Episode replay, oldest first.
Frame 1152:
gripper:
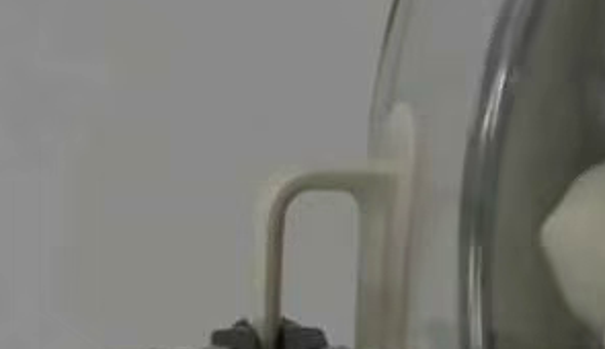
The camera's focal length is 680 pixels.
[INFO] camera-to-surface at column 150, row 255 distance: 51.4 centimetres
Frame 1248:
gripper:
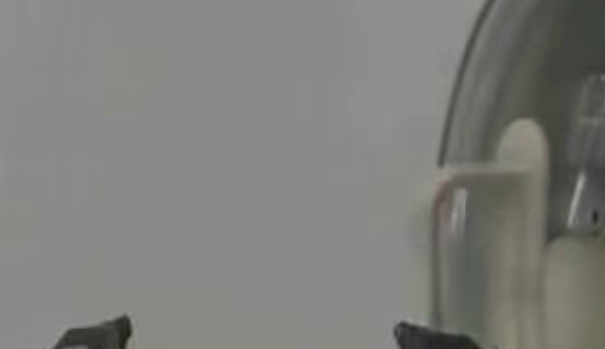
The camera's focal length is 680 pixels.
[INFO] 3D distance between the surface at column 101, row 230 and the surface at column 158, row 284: 6.5 centimetres
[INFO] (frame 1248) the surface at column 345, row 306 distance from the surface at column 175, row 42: 26.5 centimetres
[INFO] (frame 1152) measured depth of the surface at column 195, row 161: 50.7 centimetres
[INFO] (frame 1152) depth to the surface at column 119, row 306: 51.7 centimetres
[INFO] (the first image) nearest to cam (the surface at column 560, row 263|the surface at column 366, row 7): the surface at column 560, row 263
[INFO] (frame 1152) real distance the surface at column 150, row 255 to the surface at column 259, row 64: 16.8 centimetres
